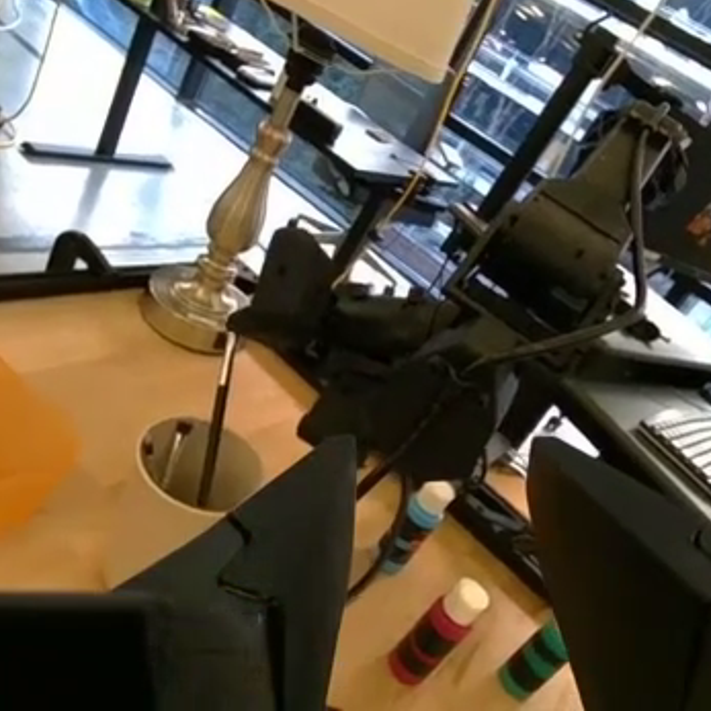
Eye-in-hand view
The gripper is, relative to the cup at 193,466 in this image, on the right.
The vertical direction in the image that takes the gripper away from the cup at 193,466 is up.
